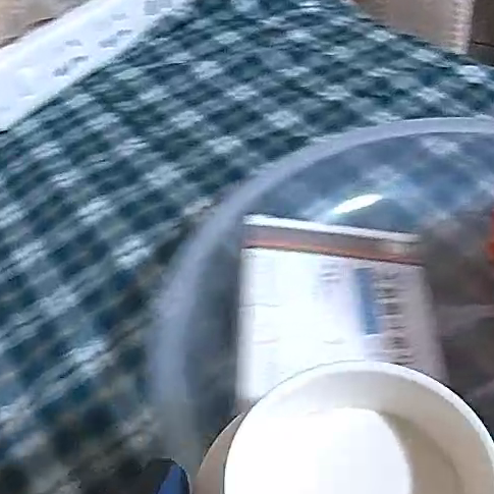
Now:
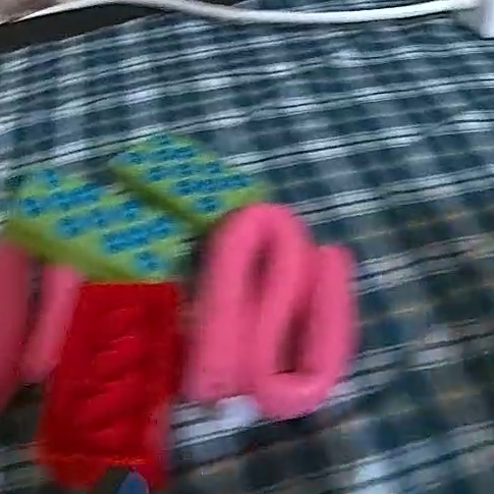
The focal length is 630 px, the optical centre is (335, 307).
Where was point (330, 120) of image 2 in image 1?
out of view
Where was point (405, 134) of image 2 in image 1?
out of view
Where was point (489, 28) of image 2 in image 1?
out of view
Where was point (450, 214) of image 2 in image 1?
out of view
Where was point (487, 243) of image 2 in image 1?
out of view
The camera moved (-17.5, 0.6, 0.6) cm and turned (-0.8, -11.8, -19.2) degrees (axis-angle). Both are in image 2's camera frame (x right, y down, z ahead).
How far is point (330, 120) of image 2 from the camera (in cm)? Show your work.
Same point in image 1: out of view, so can't triangulate
Depth by eye ≈ 28.0 cm
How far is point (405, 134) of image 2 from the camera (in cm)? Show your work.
Same point in image 1: out of view, so can't triangulate
Depth by eye ≈ 27.5 cm
